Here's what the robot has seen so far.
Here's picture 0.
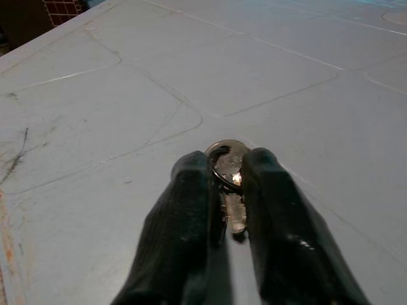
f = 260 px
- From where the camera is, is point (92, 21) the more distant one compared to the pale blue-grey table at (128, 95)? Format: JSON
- {"result": true}
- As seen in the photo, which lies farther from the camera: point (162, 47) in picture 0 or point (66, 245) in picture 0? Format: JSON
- {"result": "point (162, 47) in picture 0"}
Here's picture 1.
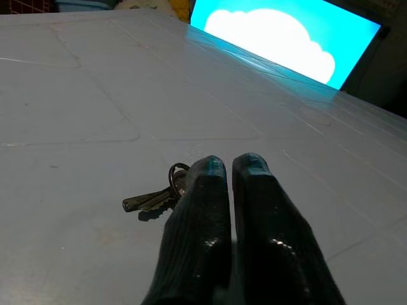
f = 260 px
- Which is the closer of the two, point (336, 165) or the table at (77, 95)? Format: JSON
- {"result": "table at (77, 95)"}
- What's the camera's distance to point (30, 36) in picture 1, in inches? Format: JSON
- {"result_in": 9.6}
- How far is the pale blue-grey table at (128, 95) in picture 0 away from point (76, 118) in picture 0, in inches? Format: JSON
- {"result_in": 1.4}
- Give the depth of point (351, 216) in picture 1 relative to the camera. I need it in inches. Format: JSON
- {"result_in": 7.1}
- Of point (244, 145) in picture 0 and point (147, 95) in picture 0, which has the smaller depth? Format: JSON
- {"result": "point (244, 145) in picture 0"}
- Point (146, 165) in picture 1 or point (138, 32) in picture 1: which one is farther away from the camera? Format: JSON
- {"result": "point (138, 32) in picture 1"}
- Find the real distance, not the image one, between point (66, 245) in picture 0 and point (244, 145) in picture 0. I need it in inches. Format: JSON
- {"result_in": 3.4}
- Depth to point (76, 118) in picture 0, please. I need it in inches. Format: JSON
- {"result_in": 5.9}
